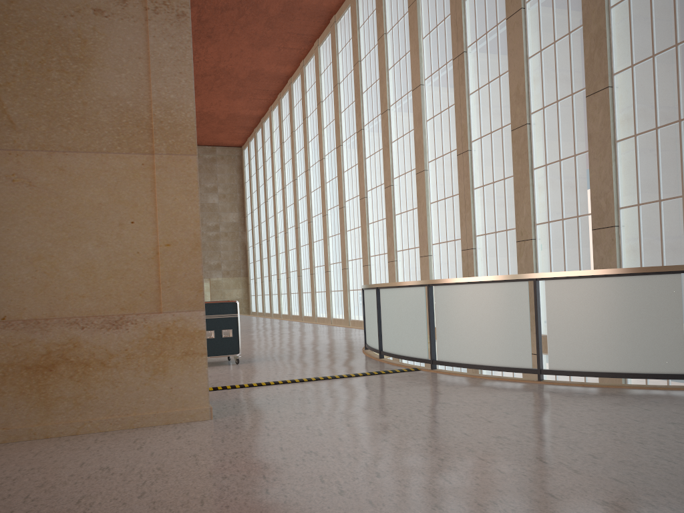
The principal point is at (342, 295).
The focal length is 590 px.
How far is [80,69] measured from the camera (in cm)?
743

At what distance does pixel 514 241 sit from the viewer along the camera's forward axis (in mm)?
18990

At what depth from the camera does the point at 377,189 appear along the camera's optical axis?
29202mm

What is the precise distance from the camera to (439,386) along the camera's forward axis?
31.7ft

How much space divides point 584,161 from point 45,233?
44.8 feet

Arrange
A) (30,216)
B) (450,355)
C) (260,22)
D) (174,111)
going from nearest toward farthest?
(30,216) → (174,111) → (450,355) → (260,22)

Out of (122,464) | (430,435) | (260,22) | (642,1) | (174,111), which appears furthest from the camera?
(260,22)

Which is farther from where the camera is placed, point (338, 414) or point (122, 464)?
point (338, 414)

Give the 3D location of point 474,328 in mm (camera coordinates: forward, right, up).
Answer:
(10534, 2363, -601)

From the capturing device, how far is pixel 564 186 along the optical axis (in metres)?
16.7

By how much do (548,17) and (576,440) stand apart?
15.0 m

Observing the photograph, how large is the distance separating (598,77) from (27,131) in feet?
44.4

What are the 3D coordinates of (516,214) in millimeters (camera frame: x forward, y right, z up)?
(18588, 5493, 2532)

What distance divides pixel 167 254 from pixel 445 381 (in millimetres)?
5107

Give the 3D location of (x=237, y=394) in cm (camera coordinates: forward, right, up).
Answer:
(981, -173, -165)

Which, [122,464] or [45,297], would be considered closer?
[122,464]

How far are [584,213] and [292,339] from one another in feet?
34.5

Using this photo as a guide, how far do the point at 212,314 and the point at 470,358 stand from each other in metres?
6.36

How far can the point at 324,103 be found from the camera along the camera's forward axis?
3638 cm

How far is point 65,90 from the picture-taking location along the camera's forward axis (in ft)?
24.2

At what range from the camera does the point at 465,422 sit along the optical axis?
7.00m

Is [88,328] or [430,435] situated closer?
[430,435]

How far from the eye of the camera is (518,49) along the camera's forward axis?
18104 millimetres
